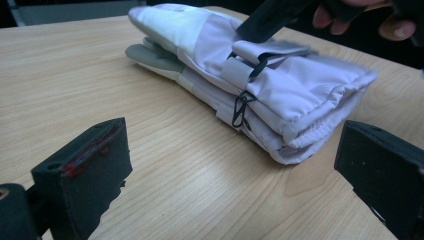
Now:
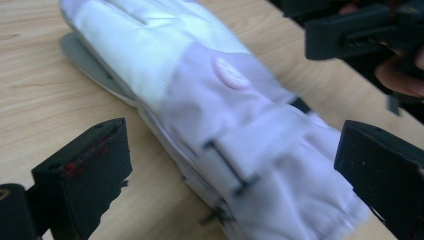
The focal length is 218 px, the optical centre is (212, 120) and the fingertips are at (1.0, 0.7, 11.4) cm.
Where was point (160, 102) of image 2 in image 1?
[194, 45]
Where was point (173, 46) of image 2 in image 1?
[200, 16]
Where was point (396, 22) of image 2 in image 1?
out of view
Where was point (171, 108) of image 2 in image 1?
[203, 47]
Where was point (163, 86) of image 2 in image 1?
[196, 36]
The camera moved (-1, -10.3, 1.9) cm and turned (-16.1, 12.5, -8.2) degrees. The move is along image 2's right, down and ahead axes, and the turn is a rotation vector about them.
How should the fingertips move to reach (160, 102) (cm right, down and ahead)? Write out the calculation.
Match in image 1: (194, 45)
Lens distortion: small
With the camera's turn undone = (194, 45) rotated by (16.1, -12.5, 8.2) degrees = (156, -45)
Shift in y = -45 - 102 = -147 px
Pixels from centre = -45 - 120 = -165 px
Depth = (focal length · move down - pixels from centre · move ahead) / shift = (218 · (-10.3) - (-165) · 1.9) / (-147) = (-2245.4 - (-313.5)) / (-147) = -1931.9 / (-147) = 13.1 cm
Right of the camera = (x - centre x) · depth / focal length = (160 - 212) · 13.1 / 218 = -3.1 cm
Down from the camera = (y - centre y) · depth / focal length = (102 - 120) · 13.1 / 218 = -1.1 cm
From the fingertips = (right, down, depth) - fingertips = (-3.1, -1.1, 13.1) - (1.0, 0.7, 11.4) = (-4.1, -1.8, 1.7) cm
Between the fingers? no
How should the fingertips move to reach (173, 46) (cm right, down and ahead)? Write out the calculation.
Match in image 1: (200, 16)
Lens distortion: small
With the camera's turn undone = (200, 16) rotated by (16.1, -12.5, 8.2) degrees = (167, -84)
Shift in y = -84 - 46 = -130 px
Pixels from centre = -84 - 120 = -204 px
Depth = (focal length · move down - pixels from centre · move ahead) / shift = (218 · (-10.3) - (-204) · 1.9) / (-130) = (-2245.4 - (-387.6)) / (-130) = -1857.8 / (-130) = 14.3 cm
Right of the camera = (x - centre x) · depth / focal length = (173 - 212) · 14.3 / 218 = -2.6 cm
Down from the camera = (y - centre y) · depth / focal length = (46 - 120) · 14.3 / 218 = -4.9 cm
From the fingertips = (right, down, depth) - fingertips = (-2.6, -4.9, 14.3) - (1.0, 0.7, 11.4) = (-3.6, -5.6, 2.9) cm
Between the fingers? no
